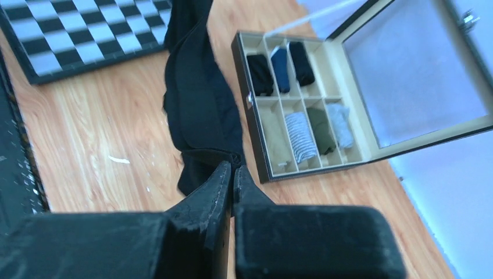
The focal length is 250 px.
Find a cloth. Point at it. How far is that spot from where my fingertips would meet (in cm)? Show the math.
Where the fingertips would meet: pixel (234, 168), depth ≈ 14.9 cm
Cloth: pixel (317, 115), depth ≈ 54.3 cm
Forward = object depth - fingertip depth = 54.3 - 14.9 = 39.4 cm
Right of the fingertips ≈ 16.6 cm
Down from the fingertips ≈ -6.6 cm
Straight-line distance = √(forward² + right² + down²) = √(39.4² + 16.6² + (-6.6)²) = 43.3 cm
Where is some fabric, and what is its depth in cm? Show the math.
Location: (303, 145)
Opposite edges: (292, 113), (308, 159)
Size in pixels = √((308 - 292)² + (159 - 113)²) = 49 px
Physical size ≈ 10.1 cm
Distance from the camera = focal length × physical size / size in pixels = 250 × 10.1 / 49 = 51.5 cm
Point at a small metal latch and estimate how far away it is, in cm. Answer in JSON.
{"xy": [470, 17], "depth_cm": 40.4}
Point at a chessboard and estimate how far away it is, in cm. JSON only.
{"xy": [71, 36], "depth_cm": 45.0}
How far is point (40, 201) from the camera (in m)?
0.372
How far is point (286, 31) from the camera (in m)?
0.682
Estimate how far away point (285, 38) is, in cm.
59.8
